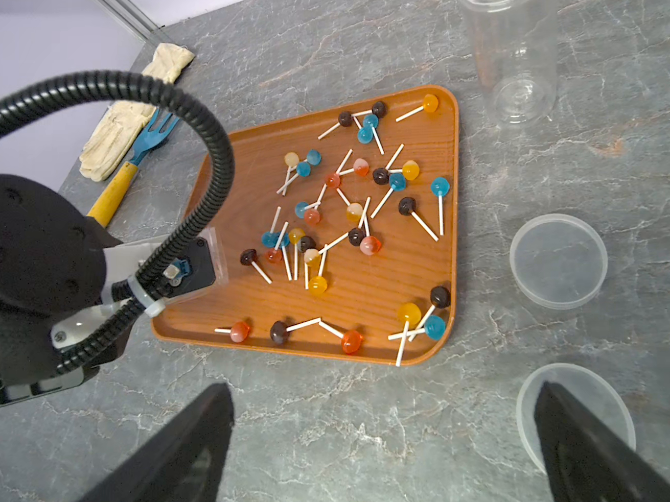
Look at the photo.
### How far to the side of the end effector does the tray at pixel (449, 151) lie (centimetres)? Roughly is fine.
Right 6 centimetres.

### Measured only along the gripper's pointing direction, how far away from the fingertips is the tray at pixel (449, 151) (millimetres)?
217 millimetres.

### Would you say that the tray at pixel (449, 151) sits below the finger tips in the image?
No.

